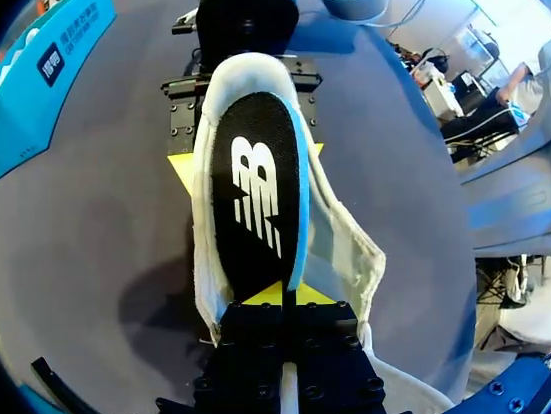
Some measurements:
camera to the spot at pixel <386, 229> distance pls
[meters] about 0.215 m
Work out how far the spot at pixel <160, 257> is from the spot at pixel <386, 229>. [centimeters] about 23.4 cm
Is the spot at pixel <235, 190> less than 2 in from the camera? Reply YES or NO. NO
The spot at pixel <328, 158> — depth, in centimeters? about 22.0 cm
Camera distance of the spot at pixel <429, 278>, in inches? about 8.4 in
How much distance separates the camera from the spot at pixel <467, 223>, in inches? about 10.0 in
